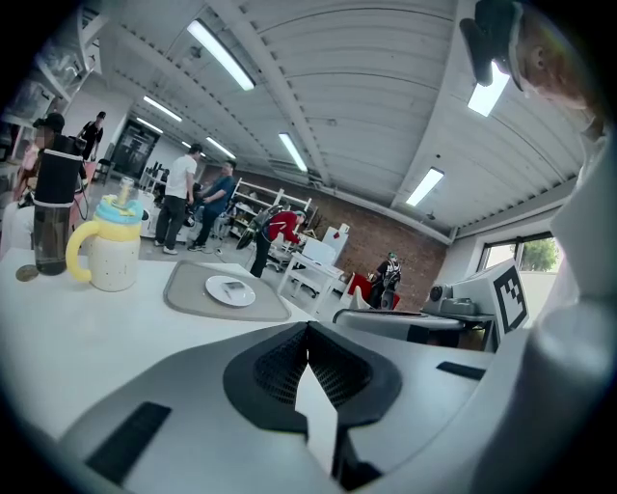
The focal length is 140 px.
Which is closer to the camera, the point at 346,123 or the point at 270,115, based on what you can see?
the point at 346,123

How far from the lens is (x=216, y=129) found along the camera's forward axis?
330.6 cm

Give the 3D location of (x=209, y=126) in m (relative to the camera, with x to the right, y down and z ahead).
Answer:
(-2.965, -3.726, 3.193)

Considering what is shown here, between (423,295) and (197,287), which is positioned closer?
(197,287)

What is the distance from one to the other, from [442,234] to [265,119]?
195.12 inches

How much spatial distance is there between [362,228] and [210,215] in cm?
356.4

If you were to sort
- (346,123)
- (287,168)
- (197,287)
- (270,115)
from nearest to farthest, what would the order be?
(197,287) < (346,123) < (270,115) < (287,168)

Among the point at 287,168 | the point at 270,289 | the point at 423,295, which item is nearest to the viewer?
the point at 270,289

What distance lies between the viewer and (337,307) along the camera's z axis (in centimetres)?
279.7

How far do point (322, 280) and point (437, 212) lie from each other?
3205 millimetres

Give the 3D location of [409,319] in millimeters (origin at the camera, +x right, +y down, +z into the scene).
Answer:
(81, 57, 95)

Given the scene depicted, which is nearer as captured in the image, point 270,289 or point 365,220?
point 270,289

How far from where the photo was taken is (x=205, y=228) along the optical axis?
7.390 feet

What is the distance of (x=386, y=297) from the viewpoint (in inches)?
102.22

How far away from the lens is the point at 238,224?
4510 mm

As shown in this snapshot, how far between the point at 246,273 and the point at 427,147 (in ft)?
7.779

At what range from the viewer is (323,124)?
6.902 ft

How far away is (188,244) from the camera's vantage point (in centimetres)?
219.2

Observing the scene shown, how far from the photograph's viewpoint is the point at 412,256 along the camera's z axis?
3.370 metres

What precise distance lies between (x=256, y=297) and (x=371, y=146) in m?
2.854

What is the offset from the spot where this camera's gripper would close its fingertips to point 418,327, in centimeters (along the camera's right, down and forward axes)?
(7.9, 0.8, -2.2)

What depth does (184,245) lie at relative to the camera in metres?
2.066

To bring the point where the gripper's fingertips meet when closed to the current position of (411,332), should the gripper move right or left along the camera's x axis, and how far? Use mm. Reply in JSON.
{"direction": "right", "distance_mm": 74}

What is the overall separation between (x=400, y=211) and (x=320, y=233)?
90.62 inches

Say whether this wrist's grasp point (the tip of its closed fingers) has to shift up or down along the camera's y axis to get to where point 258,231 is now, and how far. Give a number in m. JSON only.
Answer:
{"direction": "up", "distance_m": 0.271}

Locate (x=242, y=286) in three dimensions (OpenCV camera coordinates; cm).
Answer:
(-20.3, 11.9, 43.2)

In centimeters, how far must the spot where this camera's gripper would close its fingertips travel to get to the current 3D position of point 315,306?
161.8
